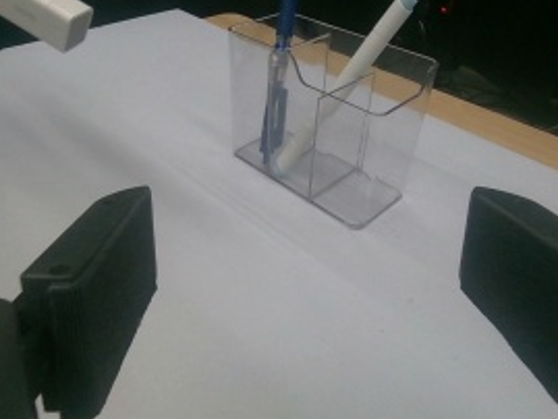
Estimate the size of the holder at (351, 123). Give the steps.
True size ~ 13.3 cm
Opposite edges: (232, 90), (413, 150)
Size in the image = sqrt((413 - 232)**2 + (150 - 90)**2) = 191 px
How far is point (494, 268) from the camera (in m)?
0.083
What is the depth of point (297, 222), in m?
0.303
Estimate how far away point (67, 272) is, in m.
0.063
